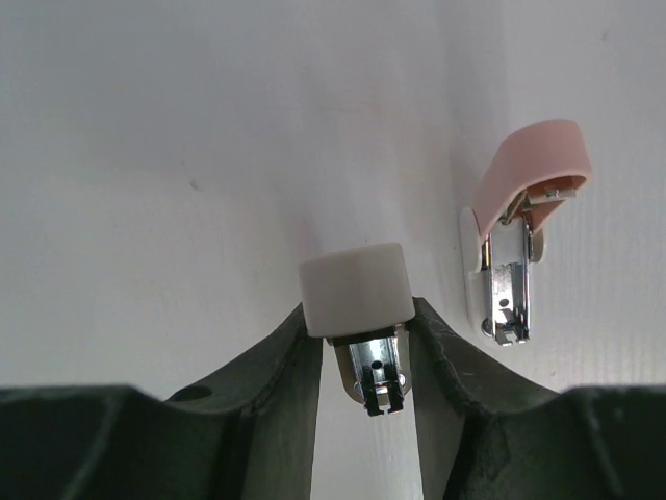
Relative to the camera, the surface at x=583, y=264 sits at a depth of 187 mm.
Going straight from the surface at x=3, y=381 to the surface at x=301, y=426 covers 192 mm.
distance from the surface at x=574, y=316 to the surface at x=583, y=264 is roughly 25 mm
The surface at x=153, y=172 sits 186 mm from the camera.
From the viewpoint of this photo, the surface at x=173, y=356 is 210 mm away.
